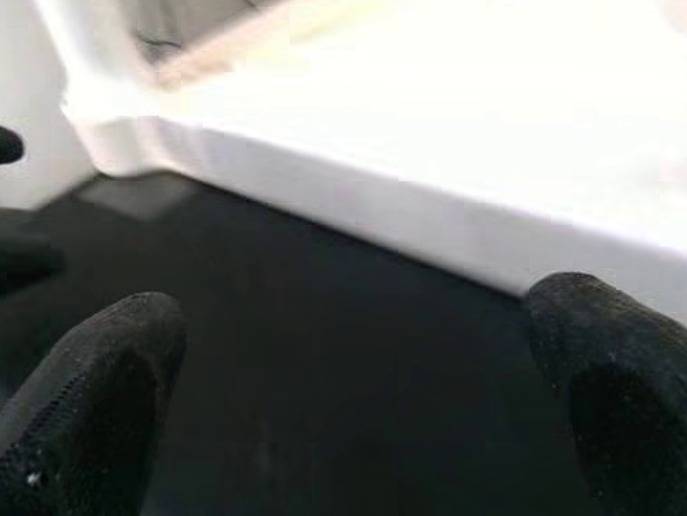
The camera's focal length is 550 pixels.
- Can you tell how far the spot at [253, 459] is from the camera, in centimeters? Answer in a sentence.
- The depth is 15.5 cm.
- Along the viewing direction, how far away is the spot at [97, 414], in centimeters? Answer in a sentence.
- Its depth is about 6.6 cm.
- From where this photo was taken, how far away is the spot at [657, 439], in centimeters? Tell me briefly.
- Somewhere near 6.9 cm.
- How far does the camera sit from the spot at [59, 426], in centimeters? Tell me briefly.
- Approximately 6.1 cm.
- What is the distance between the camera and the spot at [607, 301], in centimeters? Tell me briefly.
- Approximately 8.6 cm.
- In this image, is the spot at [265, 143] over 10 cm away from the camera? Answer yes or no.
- Yes
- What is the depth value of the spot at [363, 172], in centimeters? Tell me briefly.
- 20.1 cm or so.
